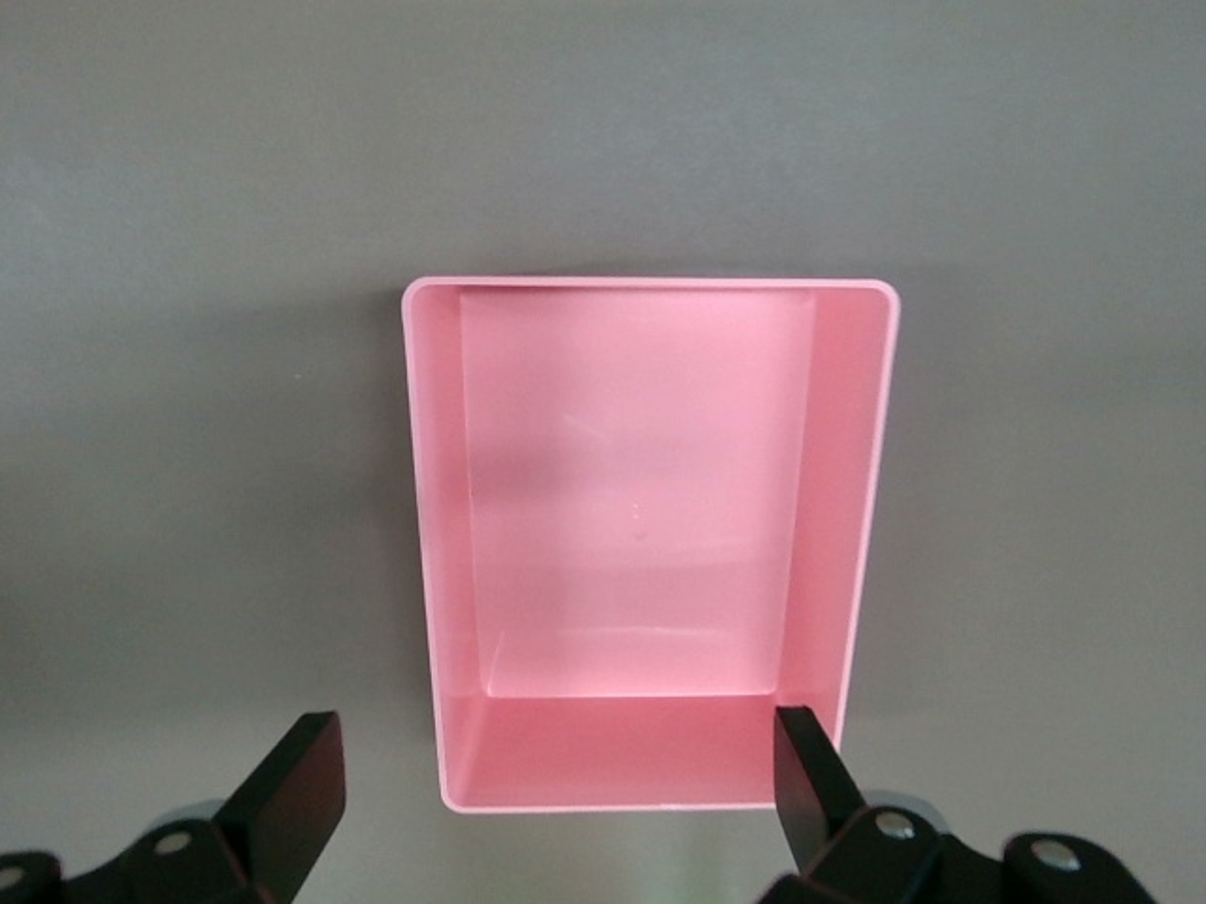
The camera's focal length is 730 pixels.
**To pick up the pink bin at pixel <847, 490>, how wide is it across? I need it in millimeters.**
242 mm

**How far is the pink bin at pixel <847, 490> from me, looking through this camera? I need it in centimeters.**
Somewhere near 41 cm.

